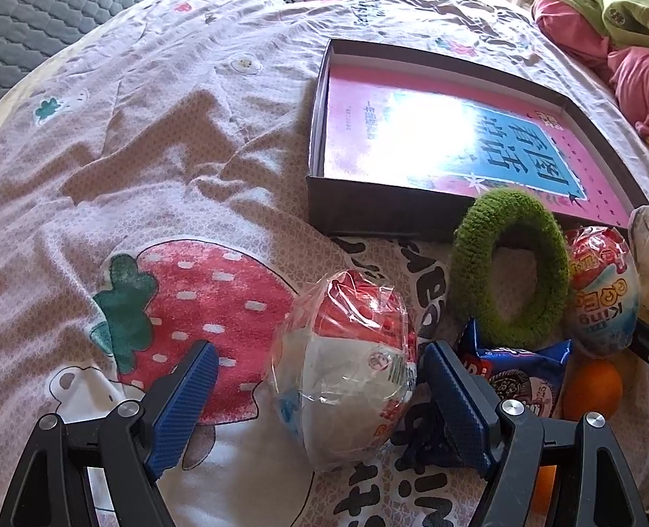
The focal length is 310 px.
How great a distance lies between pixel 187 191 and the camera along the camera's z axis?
0.183 m

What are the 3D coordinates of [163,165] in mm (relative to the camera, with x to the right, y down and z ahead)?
(-114, -69, 194)

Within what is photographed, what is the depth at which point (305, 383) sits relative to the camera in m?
0.084

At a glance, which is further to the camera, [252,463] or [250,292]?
[250,292]

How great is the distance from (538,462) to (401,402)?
0.156ft

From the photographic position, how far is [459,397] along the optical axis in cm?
8.0

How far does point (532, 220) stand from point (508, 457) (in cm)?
10.8

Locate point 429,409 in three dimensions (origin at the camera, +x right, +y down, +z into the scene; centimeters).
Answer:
(4.7, 6.5, 12.4)

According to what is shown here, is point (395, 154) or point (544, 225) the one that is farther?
point (395, 154)

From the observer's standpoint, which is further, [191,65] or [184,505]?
[191,65]

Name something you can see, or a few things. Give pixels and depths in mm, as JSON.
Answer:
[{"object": "bedspread", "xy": [126, 140], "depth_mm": 192}, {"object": "wrapped toy egg", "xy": [347, 371], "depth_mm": 85}]

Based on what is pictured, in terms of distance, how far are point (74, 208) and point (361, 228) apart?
190 millimetres

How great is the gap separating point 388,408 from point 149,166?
0.211 metres

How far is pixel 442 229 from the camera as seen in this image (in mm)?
157

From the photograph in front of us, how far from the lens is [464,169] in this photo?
0.646ft

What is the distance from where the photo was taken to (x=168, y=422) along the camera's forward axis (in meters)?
0.069

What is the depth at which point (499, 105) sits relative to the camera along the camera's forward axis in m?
0.264

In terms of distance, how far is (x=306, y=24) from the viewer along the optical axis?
0.327 meters
